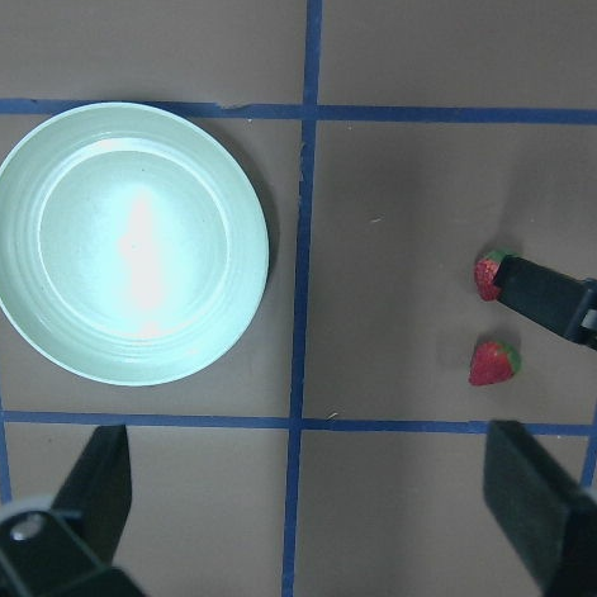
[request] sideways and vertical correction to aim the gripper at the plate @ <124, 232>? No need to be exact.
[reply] 5 inches to the left and 1 inch up to line up with the plate.
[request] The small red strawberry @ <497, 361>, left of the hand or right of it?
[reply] The answer is right.
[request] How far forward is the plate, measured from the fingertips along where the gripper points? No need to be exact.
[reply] 11 inches.
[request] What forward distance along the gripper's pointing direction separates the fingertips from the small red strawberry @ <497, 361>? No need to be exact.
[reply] Roughly 11 inches.
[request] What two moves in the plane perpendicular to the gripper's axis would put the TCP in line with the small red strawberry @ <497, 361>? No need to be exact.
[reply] In the tool frame, pointing the fingers straight at the small red strawberry @ <497, 361> calls for a shift of 6 inches to the right and 3 inches down.
